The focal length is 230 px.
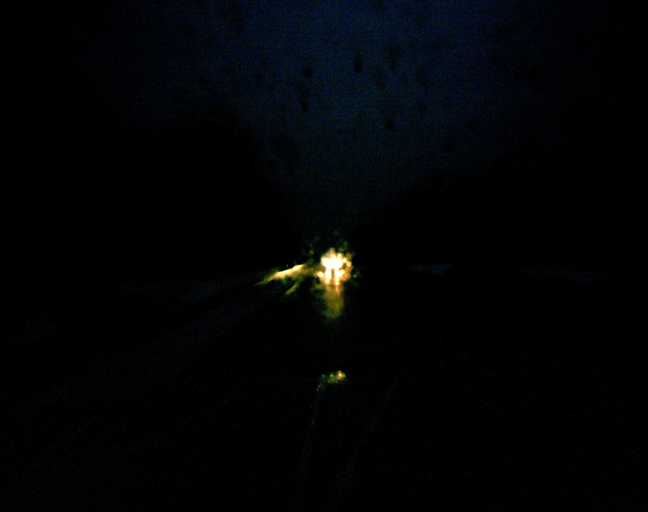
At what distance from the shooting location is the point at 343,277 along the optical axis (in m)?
19.2

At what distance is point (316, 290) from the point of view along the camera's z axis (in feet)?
36.7

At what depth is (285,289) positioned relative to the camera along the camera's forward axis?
11.2 m

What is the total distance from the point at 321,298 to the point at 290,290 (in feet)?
8.94

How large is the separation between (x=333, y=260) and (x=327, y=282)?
16.8 m

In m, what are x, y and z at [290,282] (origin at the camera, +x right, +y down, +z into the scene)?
(-2.10, 1.42, 13.64)

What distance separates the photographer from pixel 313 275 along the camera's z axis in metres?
19.9

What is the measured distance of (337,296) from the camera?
31.6ft

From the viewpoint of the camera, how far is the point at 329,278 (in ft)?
60.4

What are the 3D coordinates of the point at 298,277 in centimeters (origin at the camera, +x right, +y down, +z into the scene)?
(-201, 144, 1698)

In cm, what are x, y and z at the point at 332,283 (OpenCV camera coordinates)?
(44, 161, 1450)

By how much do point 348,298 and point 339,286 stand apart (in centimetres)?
376

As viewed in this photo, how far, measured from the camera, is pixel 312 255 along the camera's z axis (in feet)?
197

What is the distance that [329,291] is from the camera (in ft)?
36.5

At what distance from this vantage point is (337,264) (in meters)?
32.4
